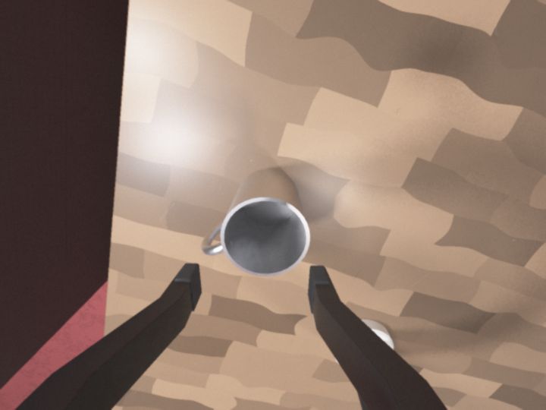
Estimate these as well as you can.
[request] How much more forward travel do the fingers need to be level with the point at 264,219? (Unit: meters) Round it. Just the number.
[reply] 0.16
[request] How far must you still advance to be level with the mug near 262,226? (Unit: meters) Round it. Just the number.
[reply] 0.16
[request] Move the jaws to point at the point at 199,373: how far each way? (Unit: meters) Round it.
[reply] left by 0.11, down by 0.32
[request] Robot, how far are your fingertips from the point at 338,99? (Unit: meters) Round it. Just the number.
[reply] 0.21
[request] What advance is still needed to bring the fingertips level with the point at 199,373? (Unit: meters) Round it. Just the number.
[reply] 0.17
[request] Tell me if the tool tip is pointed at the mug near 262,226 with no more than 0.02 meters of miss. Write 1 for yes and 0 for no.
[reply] 0
